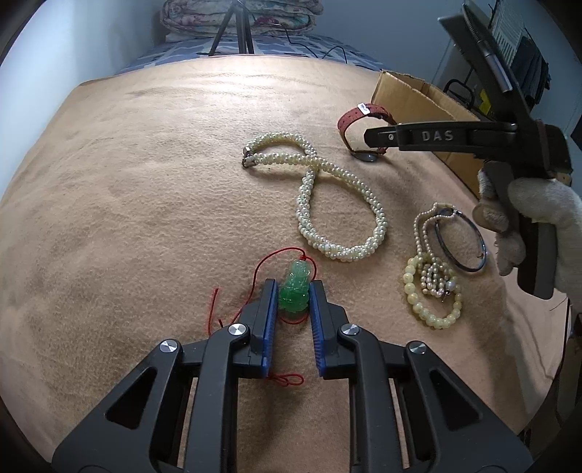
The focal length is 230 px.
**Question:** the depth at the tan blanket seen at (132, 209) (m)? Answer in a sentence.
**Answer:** In this image, the depth of the tan blanket seen at (132, 209) is roughly 0.137 meters.

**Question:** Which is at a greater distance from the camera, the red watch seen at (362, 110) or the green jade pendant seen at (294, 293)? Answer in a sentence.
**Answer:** Of the red watch seen at (362, 110) and the green jade pendant seen at (294, 293), the one with the larger depth is the red watch.

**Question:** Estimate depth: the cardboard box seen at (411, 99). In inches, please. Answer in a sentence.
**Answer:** From where the picture was taken, the cardboard box seen at (411, 99) is about 9.2 inches away.

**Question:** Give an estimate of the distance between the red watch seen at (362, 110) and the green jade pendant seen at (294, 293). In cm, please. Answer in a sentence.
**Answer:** The distance separating the red watch seen at (362, 110) and the green jade pendant seen at (294, 293) is roughly 16.6 centimeters.

